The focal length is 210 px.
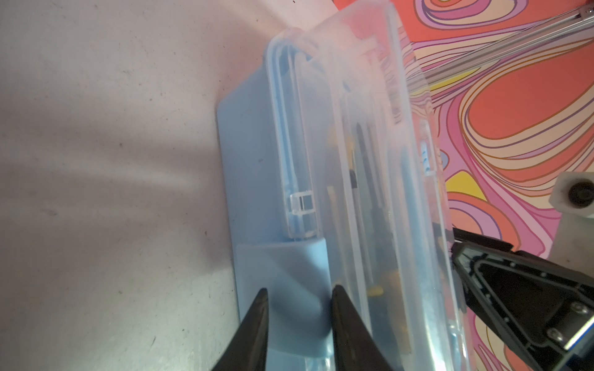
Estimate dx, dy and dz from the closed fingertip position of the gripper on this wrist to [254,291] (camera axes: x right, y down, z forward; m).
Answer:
(-0.021, 0.000, 0.009)

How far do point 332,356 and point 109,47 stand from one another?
179 millimetres

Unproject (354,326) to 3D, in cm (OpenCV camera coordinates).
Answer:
(1.9, 4.5, 7.0)

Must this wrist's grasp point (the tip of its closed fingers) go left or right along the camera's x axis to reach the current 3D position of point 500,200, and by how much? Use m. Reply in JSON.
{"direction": "right", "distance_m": 0.540}

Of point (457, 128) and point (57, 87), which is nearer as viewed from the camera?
point (57, 87)

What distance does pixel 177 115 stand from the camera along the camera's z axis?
0.137 metres

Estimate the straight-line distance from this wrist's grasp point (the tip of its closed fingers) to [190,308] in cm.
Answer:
7.9

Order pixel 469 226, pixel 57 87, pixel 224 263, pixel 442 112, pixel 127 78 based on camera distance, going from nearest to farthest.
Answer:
pixel 57 87 → pixel 127 78 → pixel 224 263 → pixel 469 226 → pixel 442 112

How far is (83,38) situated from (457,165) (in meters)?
0.781

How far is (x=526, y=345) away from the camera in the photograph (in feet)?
0.441

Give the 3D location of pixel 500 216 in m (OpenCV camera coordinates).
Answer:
(0.537, 0.086, 0.551)

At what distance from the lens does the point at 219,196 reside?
0.154 metres

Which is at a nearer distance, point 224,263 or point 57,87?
point 57,87

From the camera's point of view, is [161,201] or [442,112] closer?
[161,201]

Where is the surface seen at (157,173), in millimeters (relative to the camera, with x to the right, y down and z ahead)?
(-85, -5, 125)

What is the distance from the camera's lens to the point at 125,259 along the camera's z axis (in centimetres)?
10.9

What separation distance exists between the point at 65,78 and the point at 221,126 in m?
0.078

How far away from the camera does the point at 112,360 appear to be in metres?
0.100

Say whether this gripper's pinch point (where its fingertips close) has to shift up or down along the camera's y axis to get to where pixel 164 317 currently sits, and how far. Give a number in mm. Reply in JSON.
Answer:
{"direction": "down", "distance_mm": 21}

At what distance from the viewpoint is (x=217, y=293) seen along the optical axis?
144 millimetres

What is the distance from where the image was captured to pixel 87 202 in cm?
10.0

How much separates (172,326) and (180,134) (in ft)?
0.358

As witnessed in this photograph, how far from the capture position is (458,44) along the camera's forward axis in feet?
1.873

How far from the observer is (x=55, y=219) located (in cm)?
9.2

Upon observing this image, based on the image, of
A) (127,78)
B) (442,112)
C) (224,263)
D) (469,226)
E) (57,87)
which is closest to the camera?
(57,87)

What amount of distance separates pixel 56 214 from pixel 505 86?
0.865 metres

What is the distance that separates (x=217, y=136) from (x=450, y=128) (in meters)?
0.727
